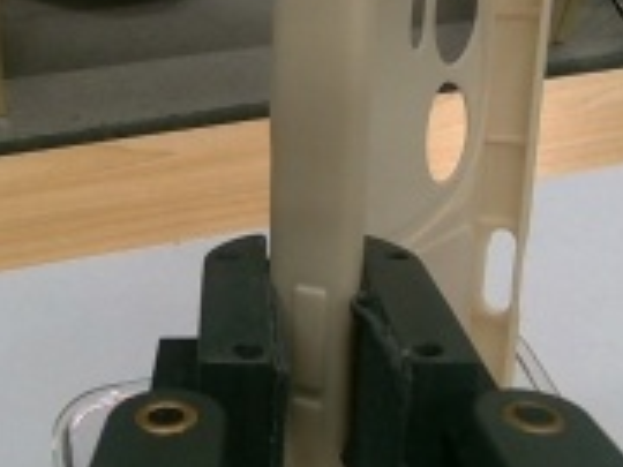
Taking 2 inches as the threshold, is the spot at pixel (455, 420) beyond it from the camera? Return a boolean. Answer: true
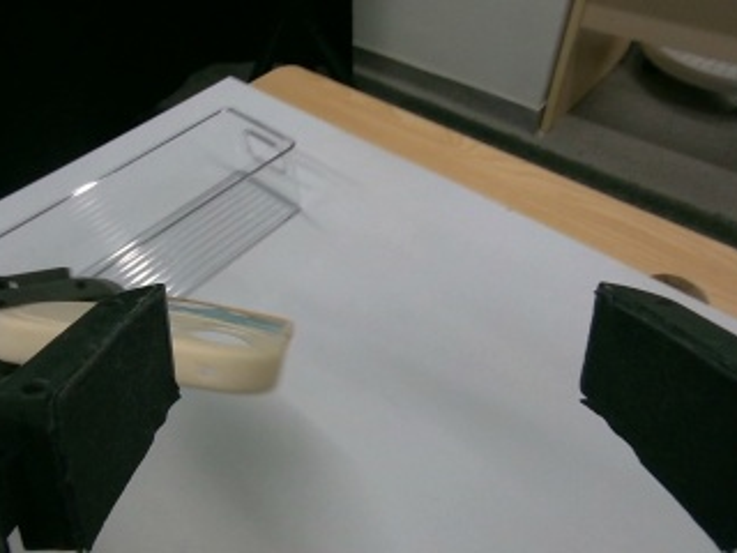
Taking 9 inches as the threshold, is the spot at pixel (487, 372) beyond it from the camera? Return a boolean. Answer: true
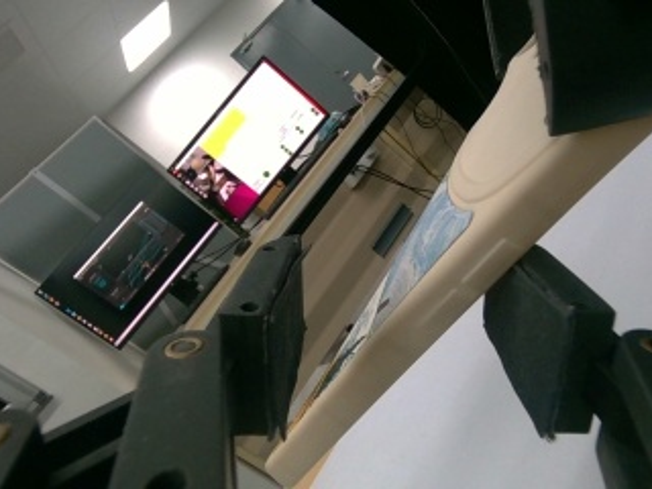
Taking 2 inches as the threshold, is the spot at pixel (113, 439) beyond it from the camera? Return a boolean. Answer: true
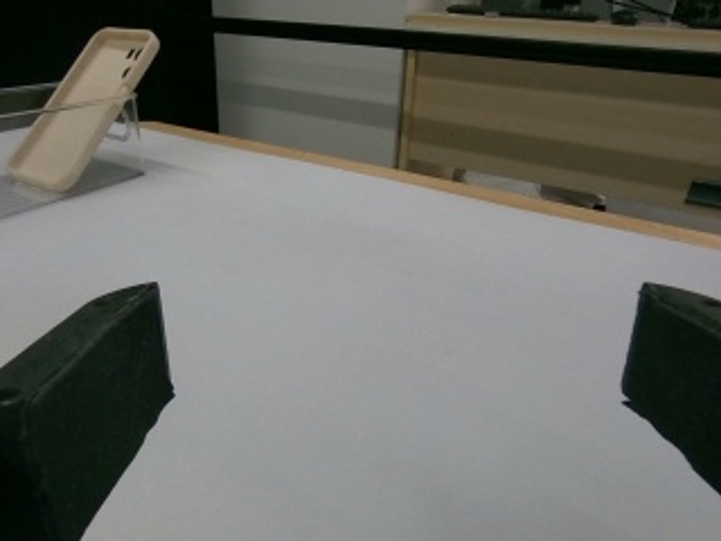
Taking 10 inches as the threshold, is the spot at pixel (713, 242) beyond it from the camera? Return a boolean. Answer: true
